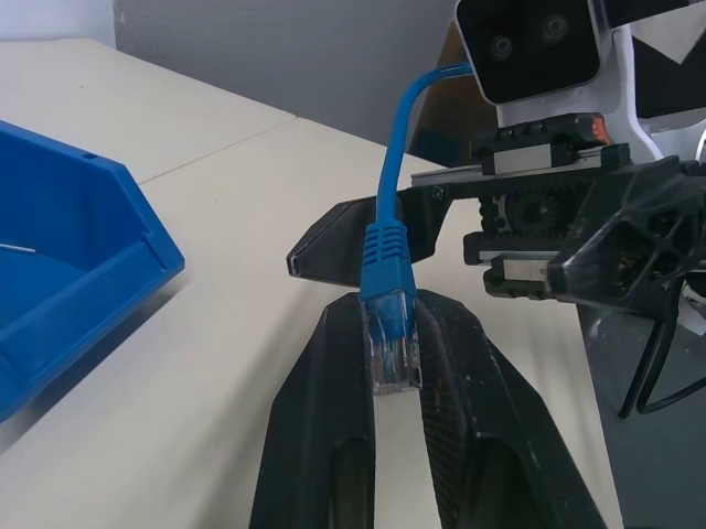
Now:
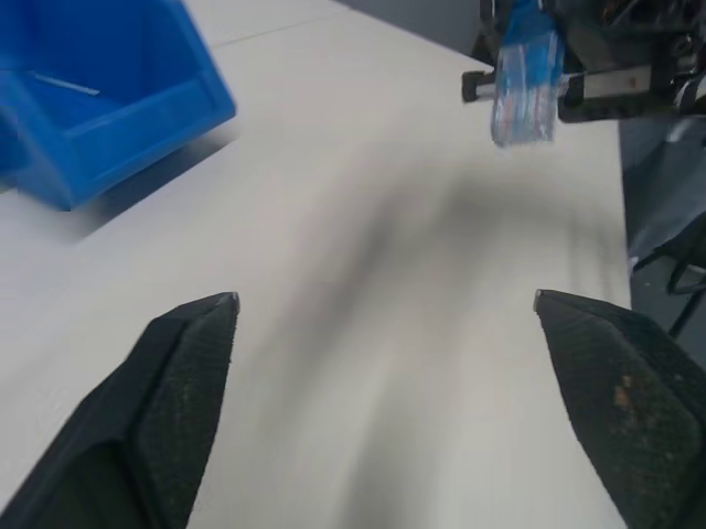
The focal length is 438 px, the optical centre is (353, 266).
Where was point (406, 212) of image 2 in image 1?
hidden
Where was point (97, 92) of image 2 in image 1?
[36, 251]
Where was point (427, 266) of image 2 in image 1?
[391, 408]
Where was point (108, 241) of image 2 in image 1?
[44, 440]
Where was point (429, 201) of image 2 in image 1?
hidden
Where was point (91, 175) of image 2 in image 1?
[22, 378]
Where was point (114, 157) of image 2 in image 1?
[50, 349]
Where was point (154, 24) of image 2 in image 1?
[96, 191]
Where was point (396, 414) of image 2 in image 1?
out of view
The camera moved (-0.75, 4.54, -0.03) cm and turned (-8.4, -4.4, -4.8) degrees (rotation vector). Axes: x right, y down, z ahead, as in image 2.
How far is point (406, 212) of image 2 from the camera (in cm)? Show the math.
In image 1: hidden, so can't triangulate
Estimated depth ≈ 28.1 cm
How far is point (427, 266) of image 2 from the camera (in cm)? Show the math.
In image 1: (391, 408)
Lens distortion: small
Without the rotation = (391, 408) rotated by (8.4, 4.4, 4.8) degrees = (414, 345)
Disparity in y = 345 − 266 = 79 px
Pixels from centre = 345 − 266 = 79 px
Depth = (focal length × move down − pixels from centre × move ahead) / disparity = (438 × 4.54 − 79 × (-0.03)) / 79 = (1988.52 − (-2.37)) / 79 = 1990.89 / 79 = 25.2 cm
